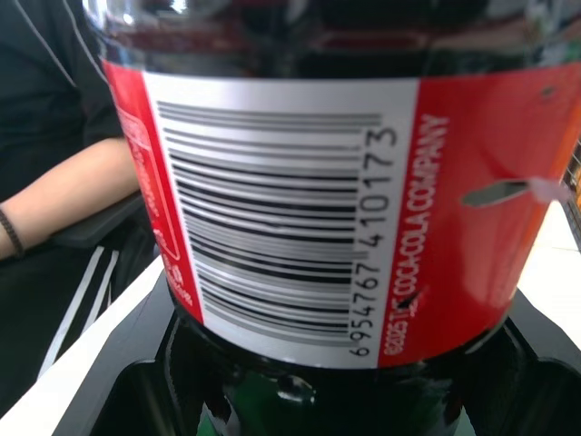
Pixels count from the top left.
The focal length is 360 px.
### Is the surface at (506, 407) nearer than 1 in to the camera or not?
Nope

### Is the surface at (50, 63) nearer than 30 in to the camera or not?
Yep

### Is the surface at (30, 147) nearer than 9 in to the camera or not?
Nope

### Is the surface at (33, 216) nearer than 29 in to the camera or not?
Yep

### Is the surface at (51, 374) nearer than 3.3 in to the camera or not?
Nope

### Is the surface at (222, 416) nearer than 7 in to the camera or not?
Yep

